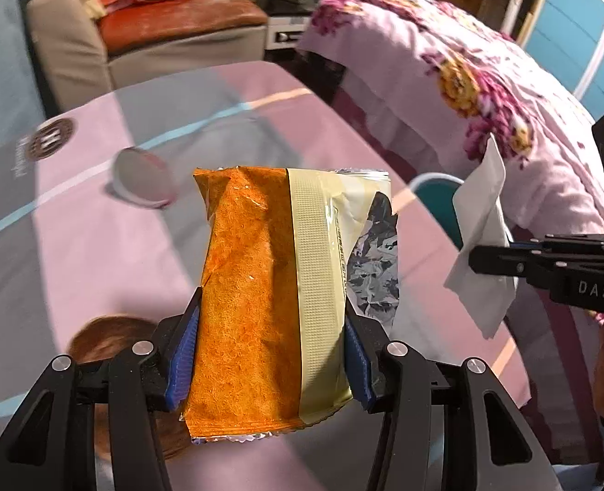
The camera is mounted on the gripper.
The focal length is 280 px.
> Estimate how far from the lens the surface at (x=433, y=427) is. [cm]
Approximately 18.3 cm.
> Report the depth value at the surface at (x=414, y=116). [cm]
51.6 cm, roughly.
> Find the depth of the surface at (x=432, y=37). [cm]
Close to 45.9 cm.
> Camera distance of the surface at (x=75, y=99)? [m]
It's roughly 0.660 m from the lens.
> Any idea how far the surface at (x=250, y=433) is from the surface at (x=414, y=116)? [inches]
Looks like 23.7 in.
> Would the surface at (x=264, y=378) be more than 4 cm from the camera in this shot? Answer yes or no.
Yes
